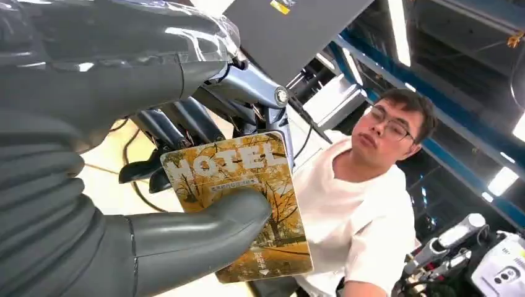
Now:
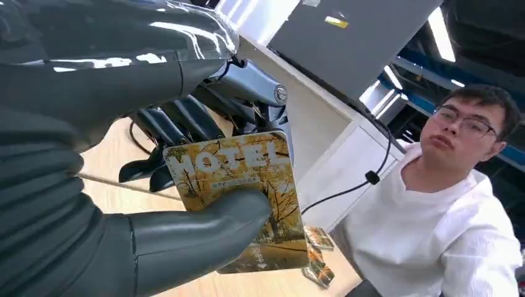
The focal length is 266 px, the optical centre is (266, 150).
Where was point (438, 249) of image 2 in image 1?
[350, 232]
